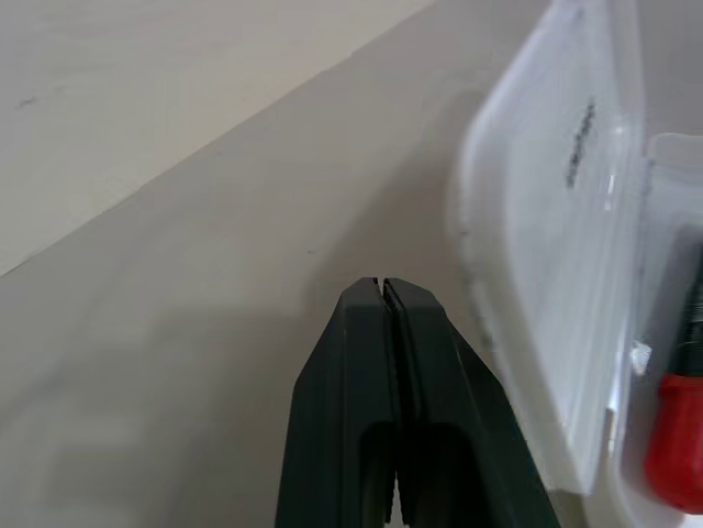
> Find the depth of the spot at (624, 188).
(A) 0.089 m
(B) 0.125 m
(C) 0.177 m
C
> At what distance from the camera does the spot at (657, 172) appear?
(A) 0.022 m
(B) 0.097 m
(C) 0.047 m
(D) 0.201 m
D
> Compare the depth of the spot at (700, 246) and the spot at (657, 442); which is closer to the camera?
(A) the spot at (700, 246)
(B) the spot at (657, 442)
B
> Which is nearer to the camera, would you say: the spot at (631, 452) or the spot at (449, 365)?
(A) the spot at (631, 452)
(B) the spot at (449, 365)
B
